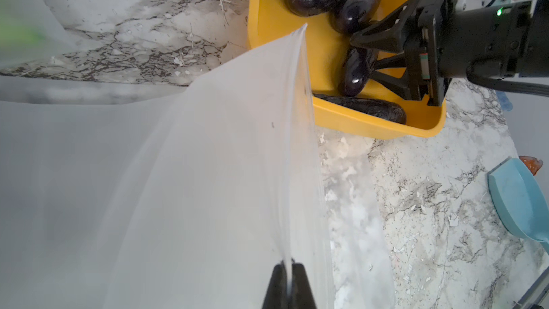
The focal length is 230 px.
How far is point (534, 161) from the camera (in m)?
0.515
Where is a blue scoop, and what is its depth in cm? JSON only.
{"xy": [516, 194], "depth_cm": 43.8}
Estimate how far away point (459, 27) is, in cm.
18.2
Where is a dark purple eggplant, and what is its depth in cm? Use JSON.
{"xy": [386, 110], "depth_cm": 27.2}
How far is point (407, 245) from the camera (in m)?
0.296
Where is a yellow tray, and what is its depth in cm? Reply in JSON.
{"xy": [281, 20], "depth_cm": 28.6}
